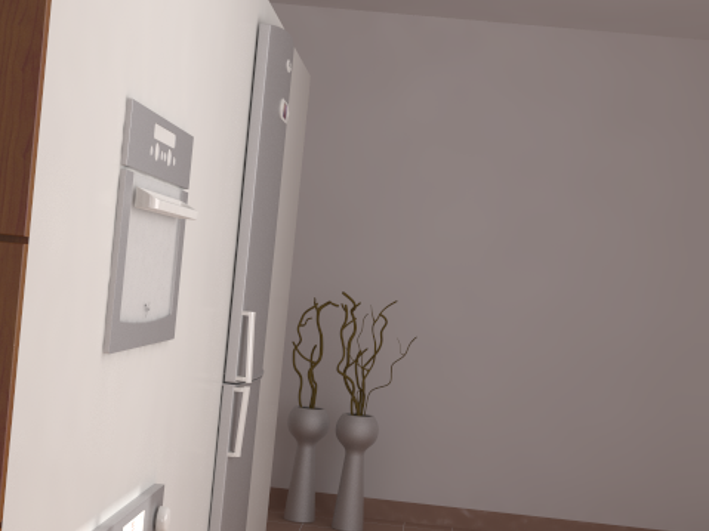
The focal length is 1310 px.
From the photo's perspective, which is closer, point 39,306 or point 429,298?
point 39,306

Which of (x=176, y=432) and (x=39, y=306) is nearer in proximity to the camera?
(x=39, y=306)

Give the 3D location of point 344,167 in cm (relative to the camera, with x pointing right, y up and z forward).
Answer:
(-5, 48, 652)

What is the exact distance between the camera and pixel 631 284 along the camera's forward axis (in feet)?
21.1

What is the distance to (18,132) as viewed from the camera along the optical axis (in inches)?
71.3

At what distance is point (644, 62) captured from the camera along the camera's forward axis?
6446 millimetres

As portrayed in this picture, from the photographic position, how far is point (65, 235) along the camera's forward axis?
79.2 inches

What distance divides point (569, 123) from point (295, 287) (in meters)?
1.57

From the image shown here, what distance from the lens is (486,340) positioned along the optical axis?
6469mm

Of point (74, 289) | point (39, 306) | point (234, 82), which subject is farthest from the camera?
point (234, 82)

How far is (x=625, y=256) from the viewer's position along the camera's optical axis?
6.44 meters

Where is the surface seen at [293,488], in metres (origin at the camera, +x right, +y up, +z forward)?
(-0.29, -1.06, 6.21)

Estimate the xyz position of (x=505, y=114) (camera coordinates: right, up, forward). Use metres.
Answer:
(0.74, 0.74, 6.48)

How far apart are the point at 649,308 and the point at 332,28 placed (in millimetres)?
2078

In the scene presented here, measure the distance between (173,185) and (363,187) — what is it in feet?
12.2

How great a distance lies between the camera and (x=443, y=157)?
649cm

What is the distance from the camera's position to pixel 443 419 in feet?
21.2

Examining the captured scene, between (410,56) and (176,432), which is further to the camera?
(410,56)

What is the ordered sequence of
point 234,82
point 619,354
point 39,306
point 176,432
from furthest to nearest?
point 619,354
point 234,82
point 176,432
point 39,306

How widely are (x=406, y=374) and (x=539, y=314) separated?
0.72m

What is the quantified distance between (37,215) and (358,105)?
15.6 feet

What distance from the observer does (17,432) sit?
186cm

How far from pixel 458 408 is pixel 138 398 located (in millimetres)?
3954
